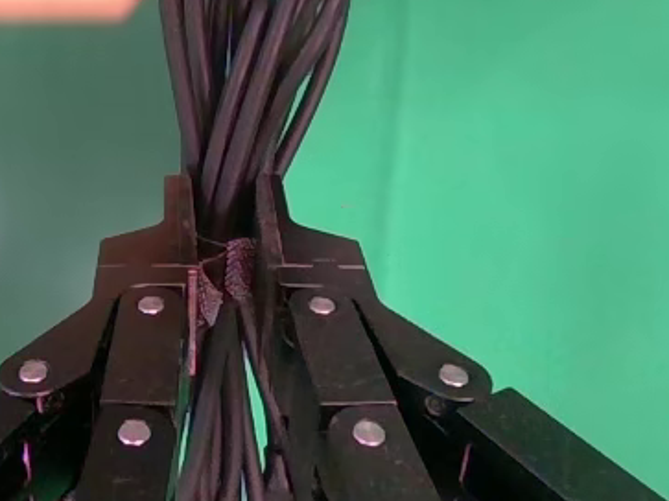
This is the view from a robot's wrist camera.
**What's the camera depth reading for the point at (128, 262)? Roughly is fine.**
13 cm

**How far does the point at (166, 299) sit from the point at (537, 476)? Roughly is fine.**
5 cm

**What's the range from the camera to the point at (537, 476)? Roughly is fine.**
10 cm

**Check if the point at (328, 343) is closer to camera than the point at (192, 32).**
yes

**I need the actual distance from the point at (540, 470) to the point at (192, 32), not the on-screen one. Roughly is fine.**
9 cm

